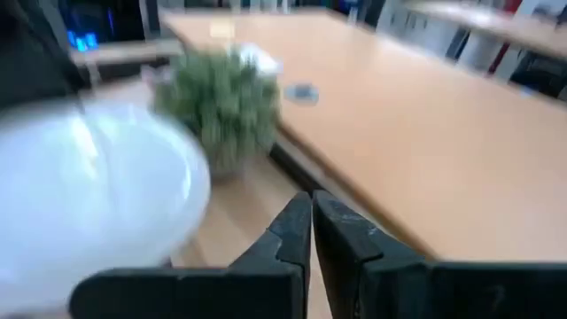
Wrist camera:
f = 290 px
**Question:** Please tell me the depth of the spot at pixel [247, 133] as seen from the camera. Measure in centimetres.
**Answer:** 30.1 cm

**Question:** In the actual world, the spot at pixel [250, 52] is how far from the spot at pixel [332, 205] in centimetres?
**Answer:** 72.3 cm

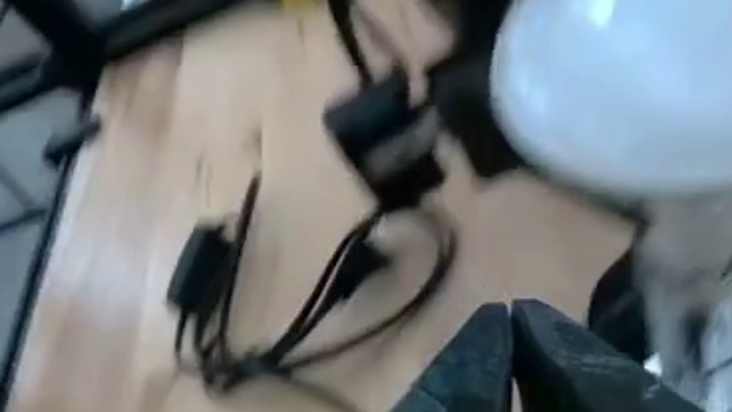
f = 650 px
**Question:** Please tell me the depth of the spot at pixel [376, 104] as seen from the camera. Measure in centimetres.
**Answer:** 24.9 cm

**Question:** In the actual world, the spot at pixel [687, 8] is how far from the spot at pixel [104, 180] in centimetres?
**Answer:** 49.8 cm

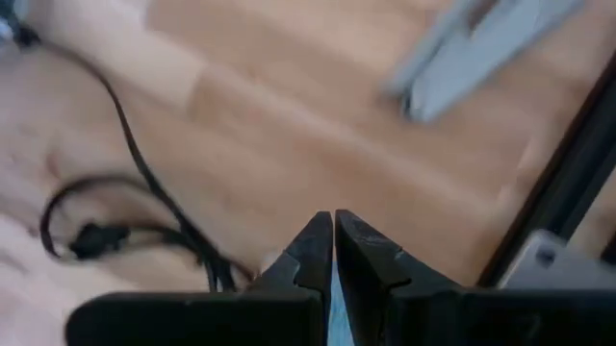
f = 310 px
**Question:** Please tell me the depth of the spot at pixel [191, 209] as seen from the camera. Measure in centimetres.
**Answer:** 20.8 cm

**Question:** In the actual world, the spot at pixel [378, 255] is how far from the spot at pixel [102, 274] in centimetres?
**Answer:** 22.1 cm

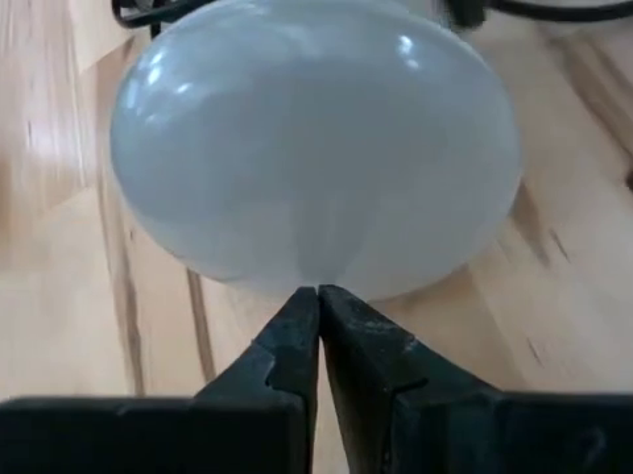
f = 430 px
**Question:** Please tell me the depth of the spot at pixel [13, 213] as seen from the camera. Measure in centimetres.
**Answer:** 21.1 cm

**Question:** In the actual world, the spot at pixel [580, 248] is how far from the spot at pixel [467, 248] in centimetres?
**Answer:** 4.0 cm

